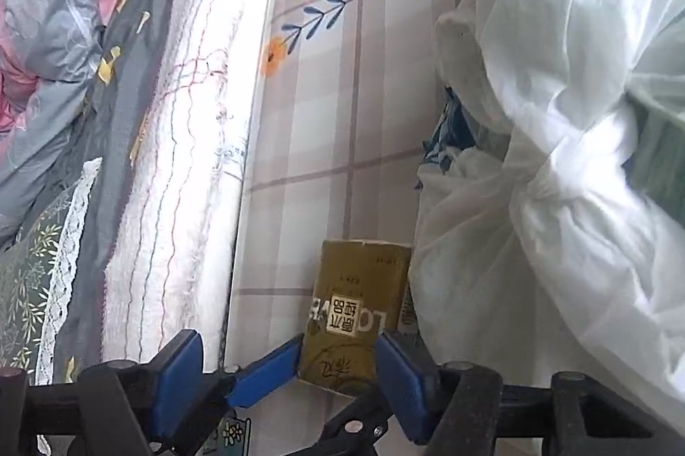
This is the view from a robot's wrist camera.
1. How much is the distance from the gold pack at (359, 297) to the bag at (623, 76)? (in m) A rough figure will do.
0.17 m
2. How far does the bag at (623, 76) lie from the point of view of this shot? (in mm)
92 mm
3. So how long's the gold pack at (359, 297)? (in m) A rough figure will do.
0.07 m
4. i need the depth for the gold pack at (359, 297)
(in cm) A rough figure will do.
24 cm
